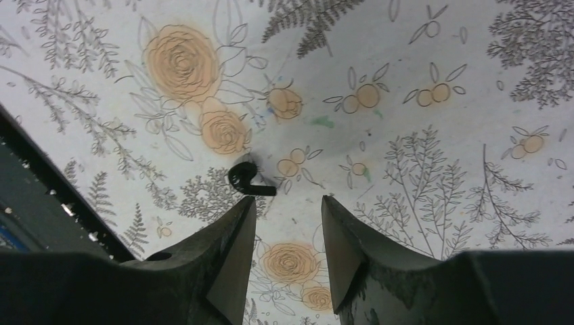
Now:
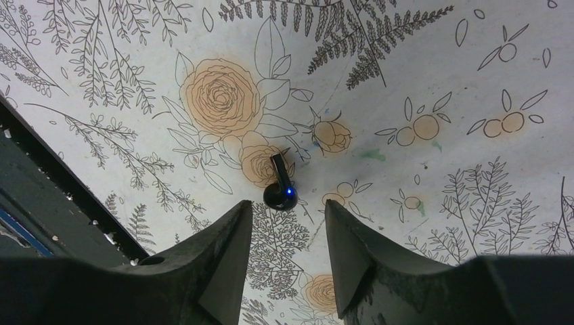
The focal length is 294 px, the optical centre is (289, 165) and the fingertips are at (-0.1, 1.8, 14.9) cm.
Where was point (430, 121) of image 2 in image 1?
[371, 90]
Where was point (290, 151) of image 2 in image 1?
[246, 117]
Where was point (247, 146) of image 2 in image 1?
[207, 112]
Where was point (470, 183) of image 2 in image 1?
[408, 149]
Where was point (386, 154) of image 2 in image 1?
[334, 121]
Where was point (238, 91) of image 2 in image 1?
[198, 57]
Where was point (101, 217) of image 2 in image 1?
[59, 186]
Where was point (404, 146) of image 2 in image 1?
[349, 114]
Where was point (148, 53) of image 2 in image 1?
[112, 16]
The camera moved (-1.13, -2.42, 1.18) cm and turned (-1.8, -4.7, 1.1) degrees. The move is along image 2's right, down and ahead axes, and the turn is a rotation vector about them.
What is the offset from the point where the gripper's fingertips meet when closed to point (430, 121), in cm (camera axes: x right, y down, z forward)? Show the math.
Match in image 1: (371, 90)
Lens distortion: small
With the camera's turn undone = (371, 90) rotated by (1.8, 4.7, -1.1) degrees = (397, 76)
Parallax in y = 76 − 121 = -45 px
Pixels from centre = 76 − 165 = -89 px
Depth = (focal length × move down − pixels from centre × move ahead) ÷ parallax = (294 × (-2.42) − (-89) × 1.18) ÷ (-45) = (-711.48 − (-105.02)) ÷ (-45) = -606.46 ÷ (-45) = 13.5 cm
Right of the camera = (x − centre x) × depth ÷ focal length = (430 − 289) × 13.5 ÷ 294 = 6.5 cm
Down from the camera = (y − centre y) × depth ÷ focal length = (121 − 165) × 13.5 ÷ 294 = -2.0 cm
From the fingertips = (right, down, depth) − fingertips = (6.5, -2.0, 13.5) − (-0.1, 1.8, 14.9) = (6.6, -3.8, -1.4) cm
Between the fingers? no
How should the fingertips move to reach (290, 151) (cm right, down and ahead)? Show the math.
Match in image 1: (246, 117)
Lens distortion: small
With the camera's turn undone = (246, 117) rotated by (1.8, 4.7, -1.1) degrees = (269, 109)
Parallax in y = 109 − 151 = -42 px
Pixels from centre = 109 − 165 = -56 px
Depth = (focal length × move down − pixels from centre × move ahead) ÷ parallax = (294 × (-2.42) − (-56) × 1.18) ÷ (-42) = (-711.48 − (-66.08)) ÷ (-42) = -645.4 ÷ (-42) = 15.4 cm
Right of the camera = (x − centre x) × depth ÷ focal length = (290 − 289) × 15.4 ÷ 294 = 0.1 cm
Down from the camera = (y − centre y) × depth ÷ focal length = (151 − 165) × 15.4 ÷ 294 = -0.7 cm
From the fingertips = (right, down, depth) − fingertips = (0.1, -0.7, 15.4) − (-0.1, 1.8, 14.9) = (0.2, -2.5, 0.5) cm
Between the fingers? no
